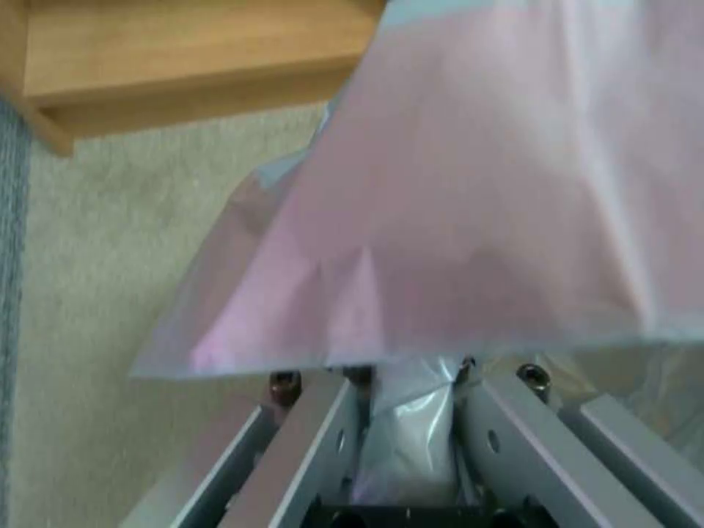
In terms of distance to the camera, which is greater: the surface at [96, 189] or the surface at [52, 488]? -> the surface at [96, 189]
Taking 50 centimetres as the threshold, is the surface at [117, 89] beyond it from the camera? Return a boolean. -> false
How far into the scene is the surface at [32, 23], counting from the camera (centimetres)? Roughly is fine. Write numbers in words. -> thirty-five centimetres
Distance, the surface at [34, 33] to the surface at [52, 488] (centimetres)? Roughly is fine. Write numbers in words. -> thirty-two centimetres
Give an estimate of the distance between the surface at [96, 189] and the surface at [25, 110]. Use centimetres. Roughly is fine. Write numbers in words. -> seven centimetres
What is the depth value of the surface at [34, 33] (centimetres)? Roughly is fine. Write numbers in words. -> thirty-four centimetres
